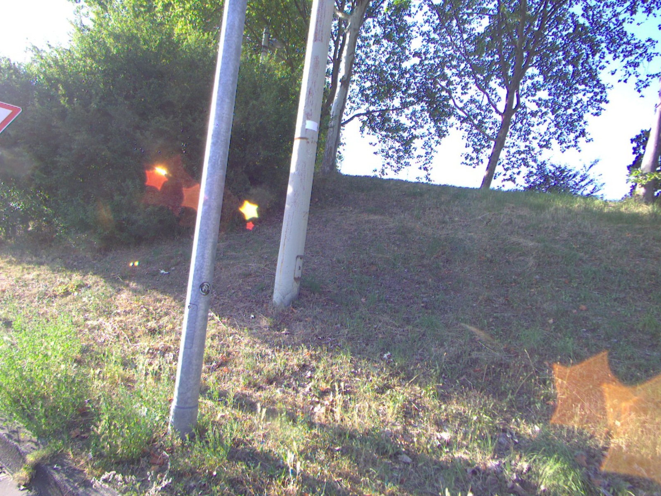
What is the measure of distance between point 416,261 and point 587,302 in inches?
103

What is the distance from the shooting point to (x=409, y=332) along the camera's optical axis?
5012mm

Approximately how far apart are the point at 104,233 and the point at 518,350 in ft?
24.7

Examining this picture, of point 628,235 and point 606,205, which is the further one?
point 606,205

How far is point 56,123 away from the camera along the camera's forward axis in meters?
8.24

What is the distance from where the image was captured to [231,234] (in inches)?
368

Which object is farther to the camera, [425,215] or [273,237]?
[425,215]

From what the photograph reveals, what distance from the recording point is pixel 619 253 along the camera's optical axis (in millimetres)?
7610

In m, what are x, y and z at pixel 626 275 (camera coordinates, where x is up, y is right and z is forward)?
(-0.44, 4.77, 6.83)

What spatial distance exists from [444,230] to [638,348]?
474 centimetres

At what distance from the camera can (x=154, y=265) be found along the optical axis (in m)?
7.38

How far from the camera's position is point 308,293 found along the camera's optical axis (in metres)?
5.90

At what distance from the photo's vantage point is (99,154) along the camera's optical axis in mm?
8426

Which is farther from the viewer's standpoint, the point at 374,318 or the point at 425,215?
the point at 425,215

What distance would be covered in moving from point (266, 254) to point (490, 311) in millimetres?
3967

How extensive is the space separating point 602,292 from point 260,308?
5104 mm

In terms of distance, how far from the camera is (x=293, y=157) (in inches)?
225

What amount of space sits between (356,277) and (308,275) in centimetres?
79

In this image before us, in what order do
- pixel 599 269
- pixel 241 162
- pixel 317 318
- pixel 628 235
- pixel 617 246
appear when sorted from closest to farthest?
pixel 317 318, pixel 599 269, pixel 617 246, pixel 628 235, pixel 241 162

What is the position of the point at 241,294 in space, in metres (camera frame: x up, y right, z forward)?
(-0.66, -1.33, 5.98)

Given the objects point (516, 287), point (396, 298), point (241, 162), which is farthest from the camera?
point (241, 162)

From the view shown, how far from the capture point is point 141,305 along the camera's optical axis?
229 inches

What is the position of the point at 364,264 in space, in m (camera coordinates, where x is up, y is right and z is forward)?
(-0.29, 0.61, 7.24)
